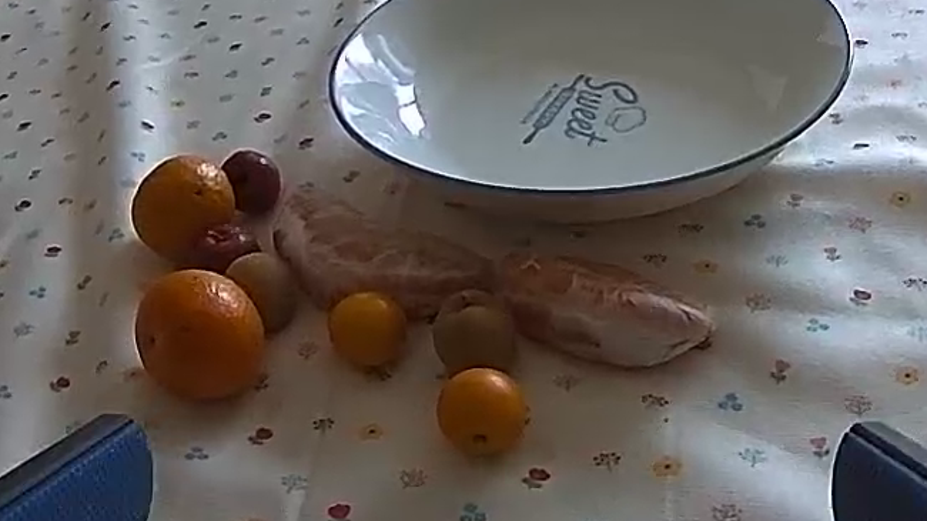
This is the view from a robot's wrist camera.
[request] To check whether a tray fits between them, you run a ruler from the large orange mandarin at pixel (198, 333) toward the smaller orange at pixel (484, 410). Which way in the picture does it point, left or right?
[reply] right
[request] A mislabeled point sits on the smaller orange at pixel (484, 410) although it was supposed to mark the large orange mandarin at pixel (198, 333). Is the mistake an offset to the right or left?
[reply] right
